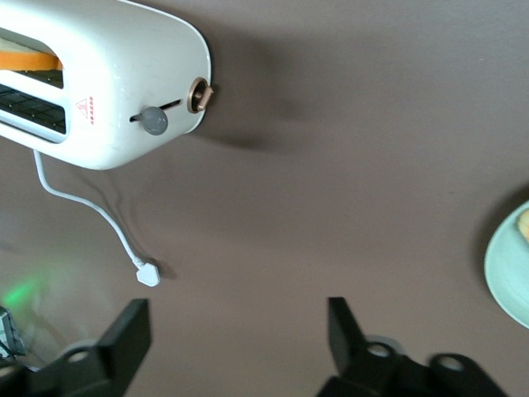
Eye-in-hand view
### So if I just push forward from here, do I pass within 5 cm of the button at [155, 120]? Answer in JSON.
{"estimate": false}

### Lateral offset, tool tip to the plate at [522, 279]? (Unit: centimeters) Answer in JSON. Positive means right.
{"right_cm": 28.6}

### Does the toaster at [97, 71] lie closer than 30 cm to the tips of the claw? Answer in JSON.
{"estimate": true}

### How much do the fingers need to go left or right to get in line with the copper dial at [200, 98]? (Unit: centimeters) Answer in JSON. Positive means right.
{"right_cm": -5.9}

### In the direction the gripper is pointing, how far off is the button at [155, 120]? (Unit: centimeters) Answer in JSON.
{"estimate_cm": 14.2}

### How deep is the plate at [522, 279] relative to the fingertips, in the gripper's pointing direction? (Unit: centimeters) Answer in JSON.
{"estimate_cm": 20.8}

